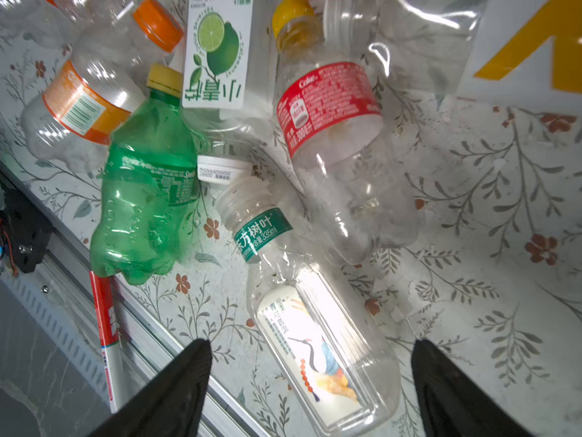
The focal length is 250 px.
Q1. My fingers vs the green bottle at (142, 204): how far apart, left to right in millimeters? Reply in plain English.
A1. 124 millimetres to the left to line up with the green bottle at (142, 204).

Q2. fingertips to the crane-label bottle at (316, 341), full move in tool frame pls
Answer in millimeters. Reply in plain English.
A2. In the end effector's own frame, reaching the crane-label bottle at (316, 341) takes a move of 4 millimetres to the right, 37 millimetres down and 32 millimetres forward.

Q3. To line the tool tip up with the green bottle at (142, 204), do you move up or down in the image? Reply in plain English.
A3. It has to go up to point at the green bottle at (142, 204).

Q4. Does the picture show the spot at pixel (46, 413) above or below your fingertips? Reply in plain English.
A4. In the picture, the spot at pixel (46, 413) is below the fingertips.

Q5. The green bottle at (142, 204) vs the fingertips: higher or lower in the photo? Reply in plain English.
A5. In the photo, the green bottle at (142, 204) appears higher than the fingertips.

